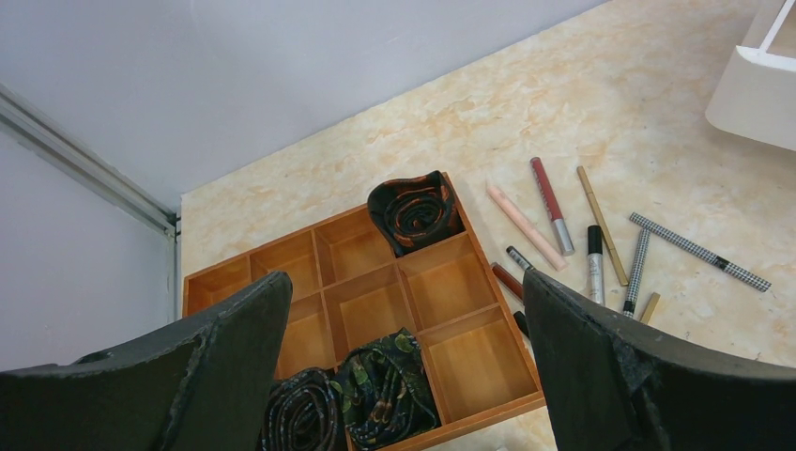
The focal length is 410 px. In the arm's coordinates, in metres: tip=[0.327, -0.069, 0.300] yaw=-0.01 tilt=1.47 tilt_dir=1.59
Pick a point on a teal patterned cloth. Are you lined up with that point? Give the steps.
Teal patterned cloth: at (379, 382)
Where the gripper would land if it went straight down: (487, 412)
Error right in the picture ~ -0.082 m
Error up in the picture ~ 0.016 m
Picture right, in the arm's axes = (cos(yaw), sin(yaw)) = (cos(-0.01), sin(-0.01)) = (1.000, -0.010)
Picture up, in the arm's axes = (-sin(yaw), cos(yaw)) = (0.010, 1.000)
Move = error right * picture right + error up * picture up = -0.082 * (1.000, -0.010) + 0.016 * (0.010, 1.000) = (-0.082, 0.017) m
Goal = tip + move = (0.327, -0.069) + (-0.082, 0.017) = (0.245, -0.052) m
Distance to move = sqrt((-0.082)**2 + 0.017**2) = 0.084 m
Lined up (within 0.02 m)? 0.084 >= 0.02, so no
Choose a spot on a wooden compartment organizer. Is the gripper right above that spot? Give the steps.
Wooden compartment organizer: at (369, 293)
Where the gripper would land if it went straight down: (487, 412)
Error right in the picture ~ -0.118 m
Error up in the picture ~ 0.130 m
Picture right, in the arm's axes = (cos(yaw), sin(yaw)) = (cos(-0.01), sin(-0.01)) = (1.000, -0.010)
Picture up, in the arm's axes = (-sin(yaw), cos(yaw)) = (0.010, 1.000)
Move = error right * picture right + error up * picture up = -0.118 * (1.000, -0.010) + 0.130 * (0.010, 1.000) = (-0.117, 0.131) m
Goal = tip + move = (0.327, -0.069) + (-0.117, 0.131) = (0.210, 0.062) m
Distance to move = sqrt((-0.117)**2 + 0.131**2) = 0.176 m
Lined up (within 0.02 m)? 0.176 >= 0.02, so no
